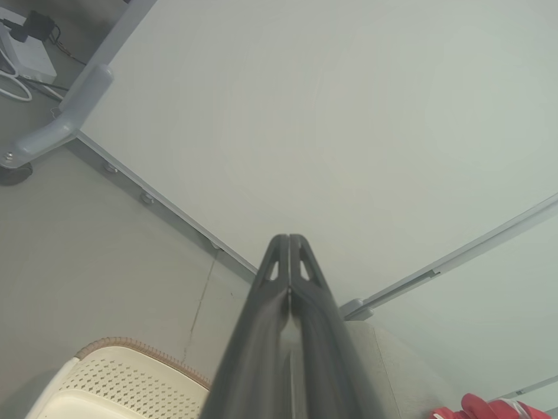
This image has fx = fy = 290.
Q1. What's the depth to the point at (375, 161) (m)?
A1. 0.710m.

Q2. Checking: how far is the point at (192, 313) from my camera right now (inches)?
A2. 28.2in.

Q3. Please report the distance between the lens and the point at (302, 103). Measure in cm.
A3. 63.9cm.

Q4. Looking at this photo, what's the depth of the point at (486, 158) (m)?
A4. 0.697m.

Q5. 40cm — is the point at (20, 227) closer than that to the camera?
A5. No.

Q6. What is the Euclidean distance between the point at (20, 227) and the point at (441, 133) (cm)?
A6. 89.8cm.

